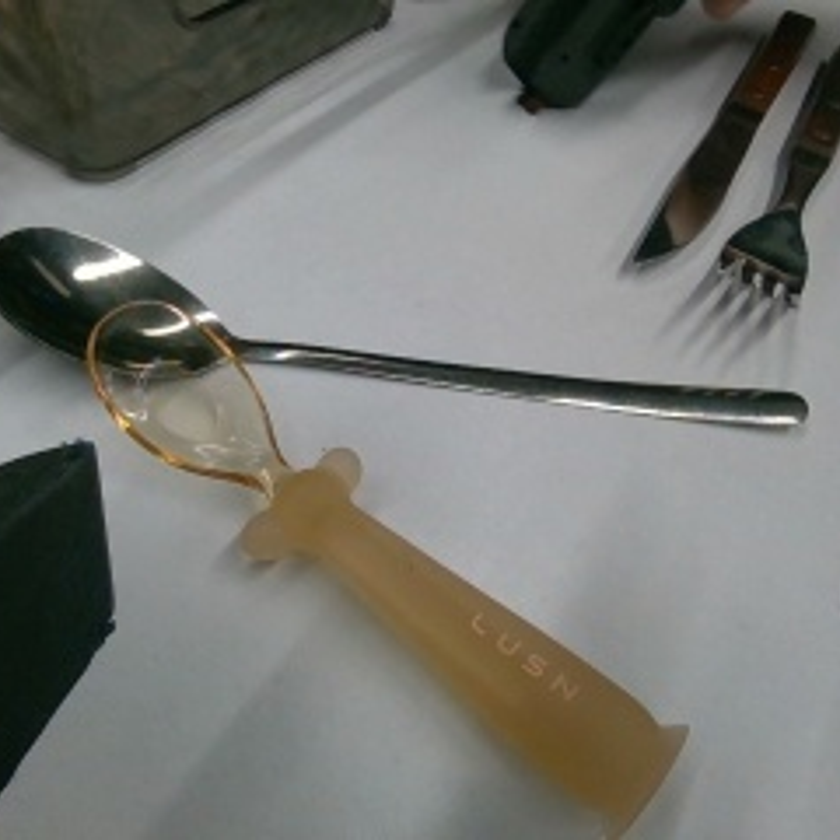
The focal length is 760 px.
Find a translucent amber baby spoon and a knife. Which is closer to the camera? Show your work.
Translucent amber baby spoon: at (183, 404), depth ≈ 15.9 cm
Knife: at (701, 183), depth ≈ 23.6 cm
Compare the depths: 15.9 < 23.6
Closer: translucent amber baby spoon
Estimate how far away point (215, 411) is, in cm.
16.1
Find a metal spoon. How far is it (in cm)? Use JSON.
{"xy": [61, 278], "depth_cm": 15.4}
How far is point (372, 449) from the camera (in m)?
0.16
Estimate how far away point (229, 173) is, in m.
0.22
